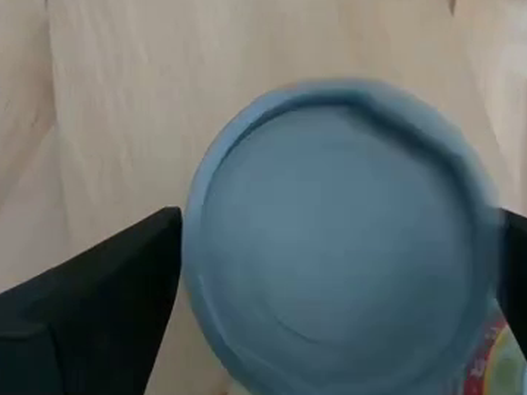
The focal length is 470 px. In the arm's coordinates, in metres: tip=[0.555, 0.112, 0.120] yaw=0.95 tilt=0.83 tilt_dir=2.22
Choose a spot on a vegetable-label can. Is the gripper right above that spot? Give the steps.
Vegetable-label can: pixel (504, 372)
Where the gripper would land: (339, 223)
Gap right in the image ≈ 0.065 m
Gap up in the image ≈ -0.032 m
Image right, in the arm's axes = (cos(yaw), sin(yaw)) = (cos(0.95), sin(0.95)) = (0.582, 0.813)
Image up, in the arm's axes = (-sin(yaw), cos(yaw)) = (-0.813, 0.582)
Move = gap right · image right + gap up · image up = 0.065 · (0.582, 0.813) + (-0.032) · (-0.813, 0.582) = (0.064, 0.034) m
Target = tip + move = (0.555, 0.112) + (0.064, 0.034) = (0.619, 0.146) m
Distance to move = √(0.064² + 0.034²) = 0.072 m
Lined up (within 0.02 m)? 0.072 ≥ 0.02, so no
